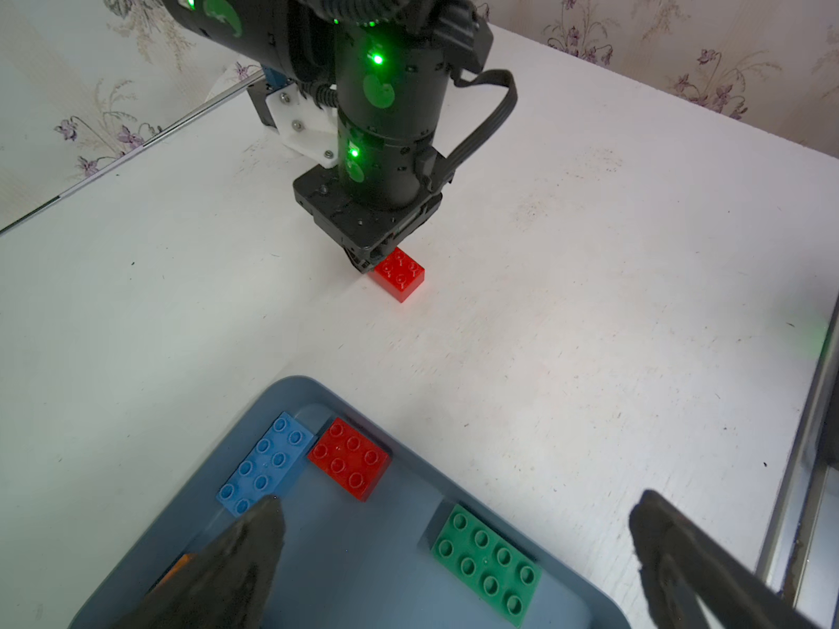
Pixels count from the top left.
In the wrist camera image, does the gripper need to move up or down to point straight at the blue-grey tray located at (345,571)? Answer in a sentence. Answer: The gripper should go down.
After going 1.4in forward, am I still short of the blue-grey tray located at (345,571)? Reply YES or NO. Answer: YES
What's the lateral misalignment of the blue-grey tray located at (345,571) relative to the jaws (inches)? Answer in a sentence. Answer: That's 3.1in left.
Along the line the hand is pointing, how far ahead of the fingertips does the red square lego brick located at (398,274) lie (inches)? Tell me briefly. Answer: About 9.2in.
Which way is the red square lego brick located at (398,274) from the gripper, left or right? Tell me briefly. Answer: Left!
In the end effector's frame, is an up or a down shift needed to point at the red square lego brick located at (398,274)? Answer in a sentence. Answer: The gripper should go down.
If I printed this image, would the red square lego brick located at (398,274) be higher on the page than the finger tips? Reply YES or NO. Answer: YES.
